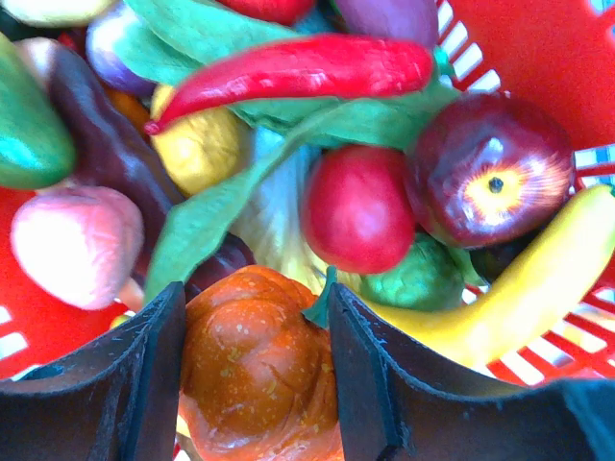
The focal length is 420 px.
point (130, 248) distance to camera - 22.0 centimeters
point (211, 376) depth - 11.4 centimeters
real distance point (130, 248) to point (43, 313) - 5.6 centimeters
